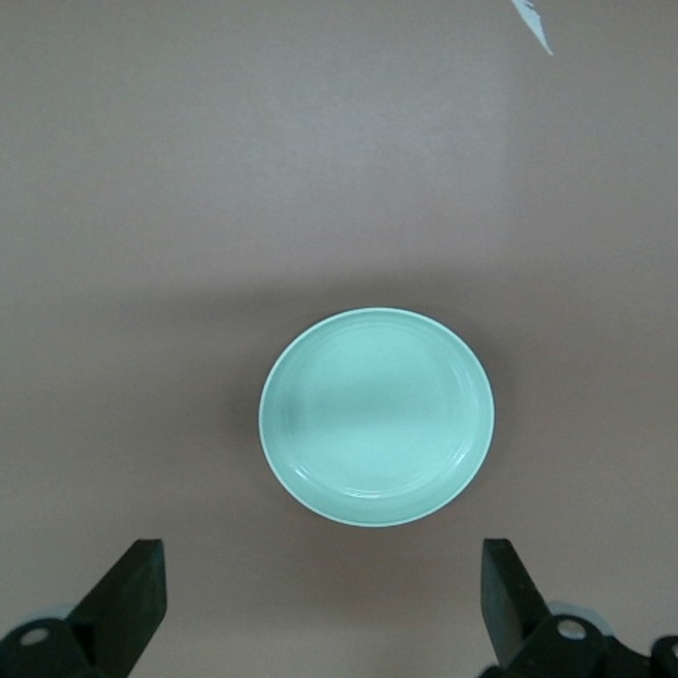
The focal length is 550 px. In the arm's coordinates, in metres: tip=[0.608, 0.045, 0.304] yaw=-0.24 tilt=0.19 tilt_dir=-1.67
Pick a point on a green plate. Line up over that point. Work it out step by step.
Green plate: at (377, 415)
Spot straight below the gripper: (335, 323)
Offset right in the image ~ 0.034 m
Offset up in the image ~ -0.085 m
Image right, in the arm's axes = (cos(yaw), sin(yaw)) = (cos(-0.24), sin(-0.24)) = (0.971, -0.238)
Image up, in the arm's axes = (-sin(yaw), cos(yaw)) = (0.238, 0.971)
Move = offset right * image right + offset up * image up = 0.034 * (0.971, -0.238) + (-0.085) * (0.238, 0.971) = (0.013, -0.091) m
Goal = tip + move = (0.608, 0.045) + (0.013, -0.091) = (0.621, -0.046) m
Distance to move = sqrt(0.013**2 + (-0.091)**2) = 0.092 m
Lined up already (within 0.02 m)? 0.092 >= 0.02, so no
